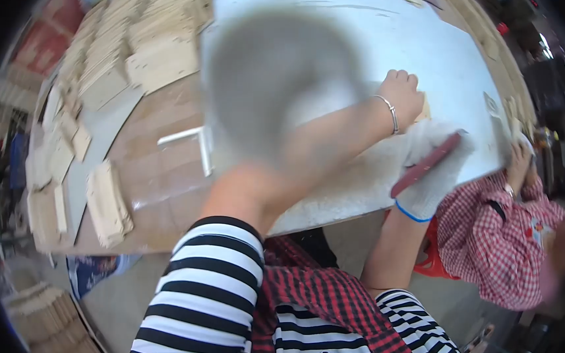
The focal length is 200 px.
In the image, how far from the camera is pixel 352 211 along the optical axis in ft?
1.00

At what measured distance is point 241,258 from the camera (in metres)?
0.14

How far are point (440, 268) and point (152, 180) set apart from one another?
3.206 feet

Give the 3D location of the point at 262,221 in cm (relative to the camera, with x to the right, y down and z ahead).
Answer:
(-1.9, 4.3, 19.0)

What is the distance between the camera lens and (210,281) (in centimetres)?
11.2

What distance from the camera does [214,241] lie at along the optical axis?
0.14 metres

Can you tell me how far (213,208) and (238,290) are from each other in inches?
3.03

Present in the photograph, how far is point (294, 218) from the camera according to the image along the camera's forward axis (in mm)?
301

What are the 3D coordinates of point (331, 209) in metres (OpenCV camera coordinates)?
(0.076, 0.051, 0.303)

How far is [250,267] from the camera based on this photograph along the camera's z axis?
139 mm

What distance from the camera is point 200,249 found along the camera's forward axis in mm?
135

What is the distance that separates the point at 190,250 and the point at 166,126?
252mm

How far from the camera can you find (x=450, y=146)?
13.0 centimetres

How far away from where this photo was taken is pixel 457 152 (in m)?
0.13

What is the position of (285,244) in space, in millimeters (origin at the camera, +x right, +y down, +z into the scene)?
(5, 130, 375)
